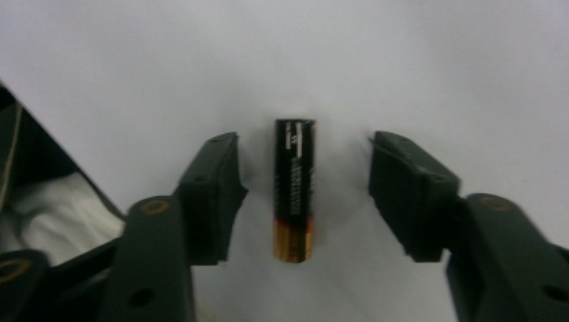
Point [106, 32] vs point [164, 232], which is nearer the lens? point [164, 232]
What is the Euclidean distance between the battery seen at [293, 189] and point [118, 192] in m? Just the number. 0.072
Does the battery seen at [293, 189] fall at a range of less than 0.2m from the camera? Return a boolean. true
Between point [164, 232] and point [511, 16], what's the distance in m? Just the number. 0.127
